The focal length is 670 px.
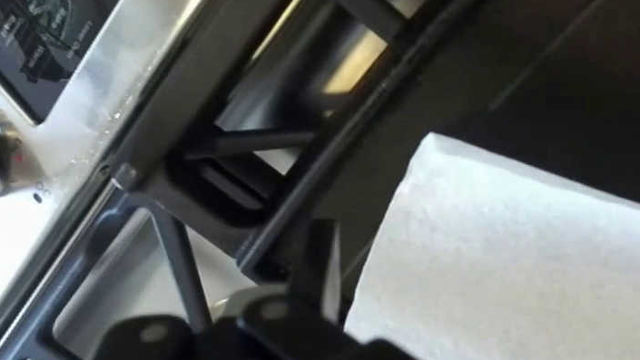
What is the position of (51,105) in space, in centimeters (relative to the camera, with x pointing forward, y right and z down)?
(32.3, -12.3, -3.4)

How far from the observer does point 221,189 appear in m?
0.315

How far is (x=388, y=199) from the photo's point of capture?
264 mm

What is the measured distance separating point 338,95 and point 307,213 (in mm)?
77

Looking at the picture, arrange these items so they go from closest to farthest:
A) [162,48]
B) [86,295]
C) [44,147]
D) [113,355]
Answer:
[113,355] → [162,48] → [44,147] → [86,295]

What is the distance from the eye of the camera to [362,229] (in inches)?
10.63

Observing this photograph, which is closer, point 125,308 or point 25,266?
point 25,266

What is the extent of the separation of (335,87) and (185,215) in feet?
0.320

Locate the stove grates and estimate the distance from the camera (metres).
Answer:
[360,0], 0.256 metres

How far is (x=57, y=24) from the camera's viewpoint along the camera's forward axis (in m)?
0.317

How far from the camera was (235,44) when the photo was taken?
0.816 feet

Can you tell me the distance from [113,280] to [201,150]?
0.461 feet

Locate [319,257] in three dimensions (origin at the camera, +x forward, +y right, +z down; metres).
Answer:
(0.139, 0.000, 0.016)

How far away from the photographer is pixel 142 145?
26.3cm

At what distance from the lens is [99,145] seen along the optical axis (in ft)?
1.025

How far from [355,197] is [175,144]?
0.238ft

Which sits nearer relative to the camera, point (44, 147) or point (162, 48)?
point (162, 48)

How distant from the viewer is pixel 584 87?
233 millimetres
